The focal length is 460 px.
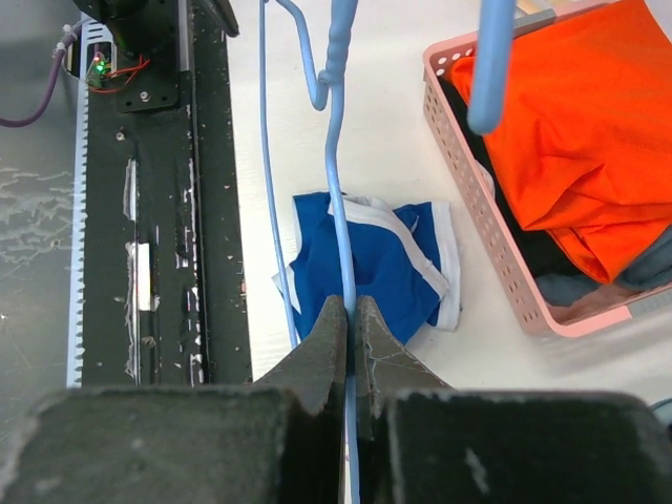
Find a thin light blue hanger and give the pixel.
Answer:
(339, 210)

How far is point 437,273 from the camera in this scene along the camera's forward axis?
0.413m

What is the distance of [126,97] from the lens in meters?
0.520

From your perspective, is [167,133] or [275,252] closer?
[275,252]

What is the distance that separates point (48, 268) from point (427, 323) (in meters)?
0.384

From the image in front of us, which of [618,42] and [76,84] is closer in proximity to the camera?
[618,42]

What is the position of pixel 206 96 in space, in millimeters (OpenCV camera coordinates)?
(-153, -185, 544)

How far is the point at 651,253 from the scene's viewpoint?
0.395 metres

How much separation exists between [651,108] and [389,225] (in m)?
0.239

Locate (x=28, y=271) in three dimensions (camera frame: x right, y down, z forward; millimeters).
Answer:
(-310, 20, 470)

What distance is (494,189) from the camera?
15.46 inches

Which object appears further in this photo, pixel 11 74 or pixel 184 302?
pixel 11 74

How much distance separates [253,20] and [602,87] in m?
0.400

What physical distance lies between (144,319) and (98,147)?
20.4cm

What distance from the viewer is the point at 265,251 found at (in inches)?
18.40

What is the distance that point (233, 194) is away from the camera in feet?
1.644

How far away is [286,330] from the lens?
17.39 inches

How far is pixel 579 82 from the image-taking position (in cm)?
38.9
